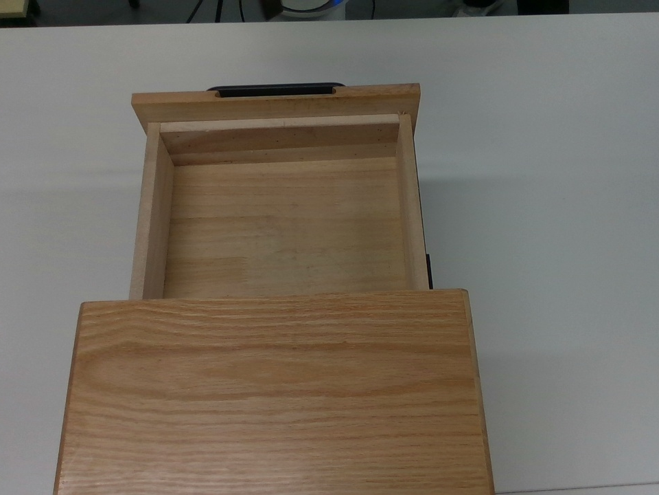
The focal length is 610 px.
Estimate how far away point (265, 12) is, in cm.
58.2
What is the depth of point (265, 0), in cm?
57.4
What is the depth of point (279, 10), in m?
0.586
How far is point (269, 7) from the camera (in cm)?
57.6
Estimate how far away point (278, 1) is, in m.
0.575
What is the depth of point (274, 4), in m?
0.575
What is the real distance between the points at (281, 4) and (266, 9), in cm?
1.5
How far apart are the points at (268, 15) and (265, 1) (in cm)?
1.5
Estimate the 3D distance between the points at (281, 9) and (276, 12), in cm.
0.6
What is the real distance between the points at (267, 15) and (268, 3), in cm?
1.6
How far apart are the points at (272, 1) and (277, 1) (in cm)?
0.6
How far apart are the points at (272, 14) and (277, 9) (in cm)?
0.6
